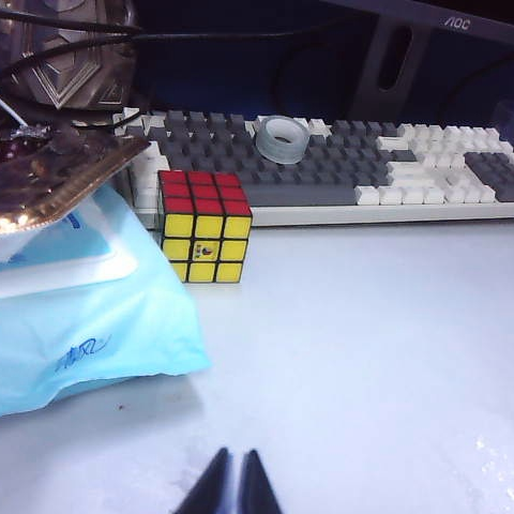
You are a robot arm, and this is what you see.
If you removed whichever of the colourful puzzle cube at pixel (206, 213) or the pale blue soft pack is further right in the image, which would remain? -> the pale blue soft pack
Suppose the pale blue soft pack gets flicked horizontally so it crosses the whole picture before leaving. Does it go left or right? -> right
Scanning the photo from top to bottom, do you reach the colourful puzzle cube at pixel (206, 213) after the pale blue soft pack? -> no
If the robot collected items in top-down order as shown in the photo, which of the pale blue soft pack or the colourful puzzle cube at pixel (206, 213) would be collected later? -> the pale blue soft pack
